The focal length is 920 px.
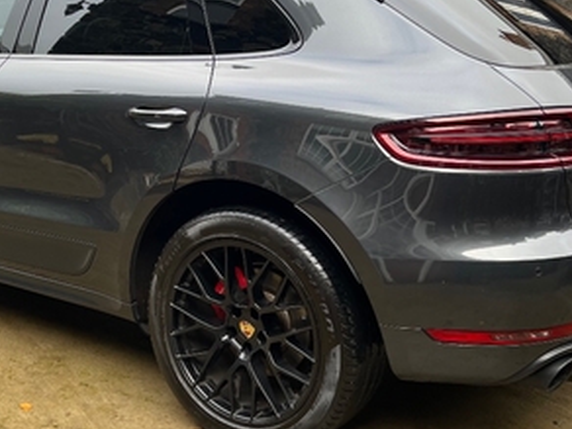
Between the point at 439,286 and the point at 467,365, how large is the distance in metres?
0.26

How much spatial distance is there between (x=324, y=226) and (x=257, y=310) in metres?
0.38

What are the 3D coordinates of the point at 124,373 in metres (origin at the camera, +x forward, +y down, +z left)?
(3.46, 0.60, 0.61)

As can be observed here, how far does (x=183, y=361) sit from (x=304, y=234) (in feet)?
2.16

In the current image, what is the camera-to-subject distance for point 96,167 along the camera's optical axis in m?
3.07

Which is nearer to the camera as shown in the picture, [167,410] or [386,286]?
[386,286]

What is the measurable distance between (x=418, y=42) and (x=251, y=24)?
55 centimetres

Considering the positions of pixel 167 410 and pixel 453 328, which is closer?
pixel 453 328

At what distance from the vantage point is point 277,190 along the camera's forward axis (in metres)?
2.69

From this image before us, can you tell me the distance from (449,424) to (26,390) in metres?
1.49

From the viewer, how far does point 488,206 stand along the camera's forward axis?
2487 millimetres

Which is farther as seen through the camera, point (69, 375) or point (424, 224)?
point (69, 375)

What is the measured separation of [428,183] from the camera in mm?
2490

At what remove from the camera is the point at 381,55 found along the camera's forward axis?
8.77ft

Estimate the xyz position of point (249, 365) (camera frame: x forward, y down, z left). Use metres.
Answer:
(2.88, 0.47, 0.12)

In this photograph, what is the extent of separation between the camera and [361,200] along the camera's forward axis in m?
2.56

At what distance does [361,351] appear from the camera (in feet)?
8.79

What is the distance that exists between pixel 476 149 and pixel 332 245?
0.50 m

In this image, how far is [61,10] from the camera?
130 inches

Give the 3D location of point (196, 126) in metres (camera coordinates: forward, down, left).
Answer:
(2.84, -0.28, 0.28)

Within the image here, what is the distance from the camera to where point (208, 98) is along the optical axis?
9.28 feet
